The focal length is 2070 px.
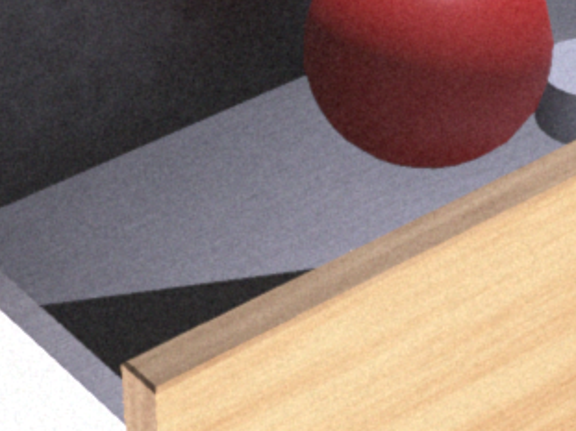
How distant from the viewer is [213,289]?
60.4cm

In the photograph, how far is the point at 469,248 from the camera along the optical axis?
457 millimetres

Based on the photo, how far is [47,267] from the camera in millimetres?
626

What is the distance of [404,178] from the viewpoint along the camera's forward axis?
0.664 metres
